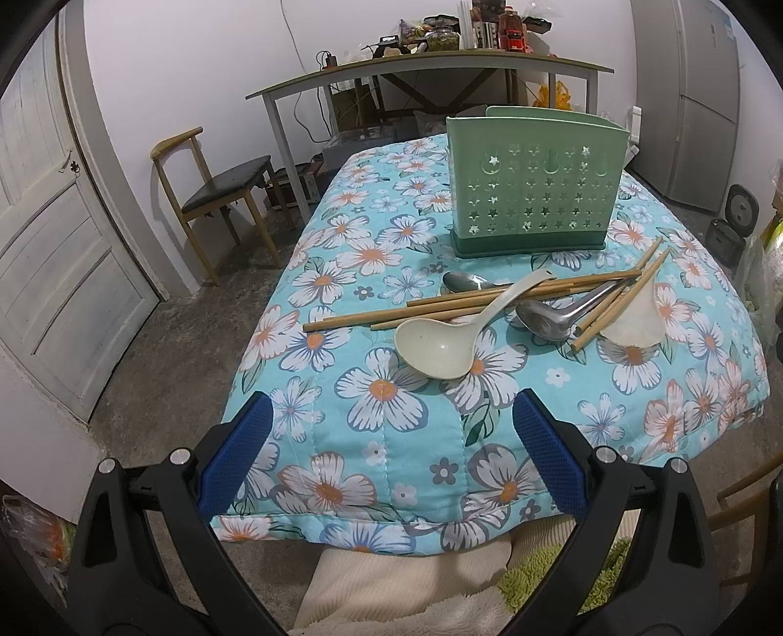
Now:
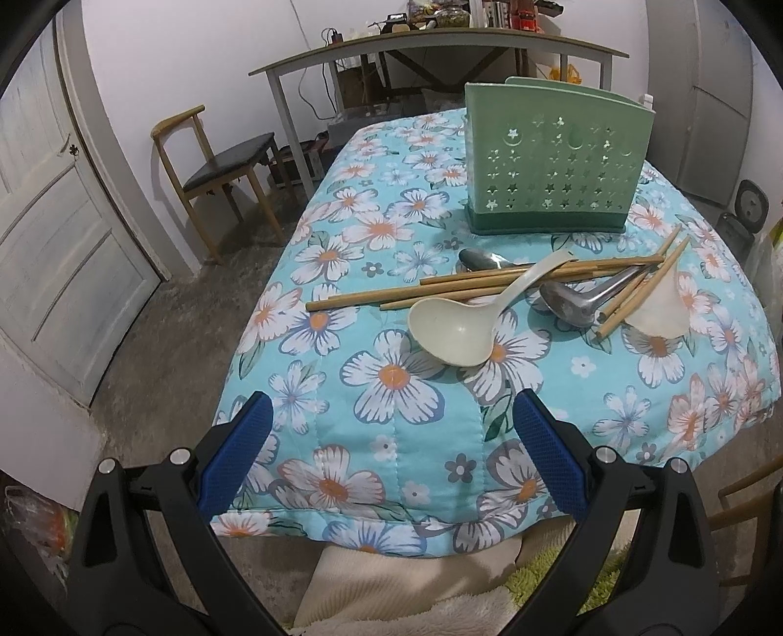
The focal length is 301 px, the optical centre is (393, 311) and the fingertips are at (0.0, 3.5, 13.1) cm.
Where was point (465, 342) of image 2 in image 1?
[447, 357]
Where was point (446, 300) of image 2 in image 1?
[430, 320]
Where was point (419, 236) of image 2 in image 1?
[407, 261]
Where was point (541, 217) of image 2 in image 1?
[522, 239]
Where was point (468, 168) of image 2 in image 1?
[453, 194]
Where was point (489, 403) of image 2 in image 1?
[469, 412]
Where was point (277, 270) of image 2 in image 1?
[276, 294]
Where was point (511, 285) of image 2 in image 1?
[490, 304]
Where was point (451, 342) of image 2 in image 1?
[434, 358]
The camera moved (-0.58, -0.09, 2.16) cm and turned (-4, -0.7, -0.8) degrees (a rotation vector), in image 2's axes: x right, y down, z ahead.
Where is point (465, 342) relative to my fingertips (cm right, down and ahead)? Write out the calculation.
Same point in image 1: (447, 357)
Lens distortion: small
Corrected for the turn = (447, 357) rotated by (4, 0.7, 0.8) degrees = (450, 337)
Disparity in x = 450 − 465 = -15 px
Pixels from centre = 450 − 393 = 57 px
Depth = (focal length × move right − pixels from centre × move ahead) ÷ disparity = (301 × (-0.58) − 57 × 2.16) ÷ (-15) = (-174.58 − 123.12) ÷ (-15) = -297.7 ÷ (-15) = 19.8 cm
Right of the camera = (x − centre x) × depth ÷ focal length = (465 − 393) × 19.8 ÷ 301 = 4.7 cm
Down from the camera = (y − centre y) × depth ÷ focal length = (342 − 311) × 19.8 ÷ 301 = 2.0 cm
Offset = (right, down, depth) − fingertips = (4.7, 2.0, 19.8) − (0.0, 3.5, 13.1) = (4.7, -1.5, 6.7) cm
Between the fingers? no
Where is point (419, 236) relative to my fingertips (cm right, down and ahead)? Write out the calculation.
Same point in image 1: (407, 261)
Lens distortion: small
Corrected for the turn = (407, 261) rotated by (4, 0.7, 0.8) degrees = (412, 239)
Disparity in x = 412 − 419 = -7 px, too small to triangulate
Depth ≈ 27.4 cm
Right of the camera ≈ 2.4 cm
Down from the camera ≈ -7.0 cm
Offset = (right, down, depth) − fingertips = (2.4, -7.0, 27.4) − (0.0, 3.5, 13.1) = (2.4, -10.5, 14.3) cm
Between the fingers? no
